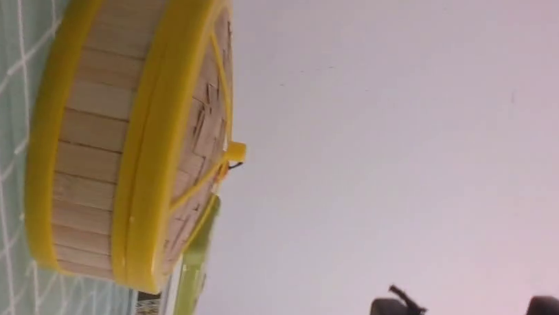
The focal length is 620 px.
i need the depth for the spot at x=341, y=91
86.5 centimetres
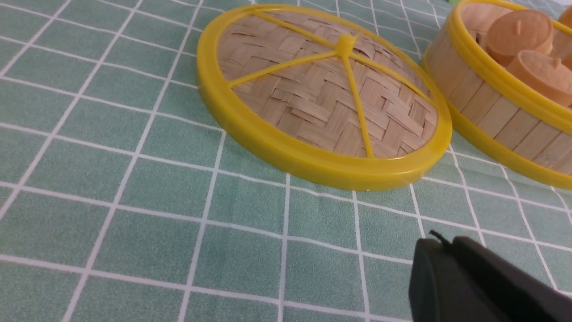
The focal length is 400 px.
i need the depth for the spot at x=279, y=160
26.6 centimetres
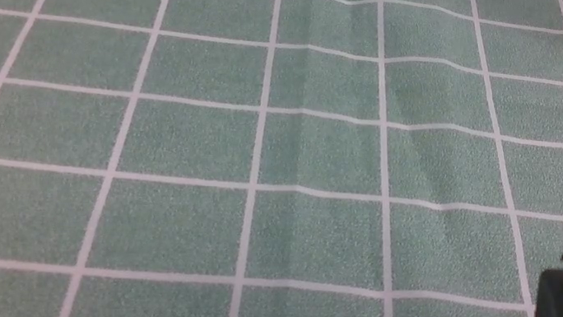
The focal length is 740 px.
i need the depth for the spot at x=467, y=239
25.5 centimetres
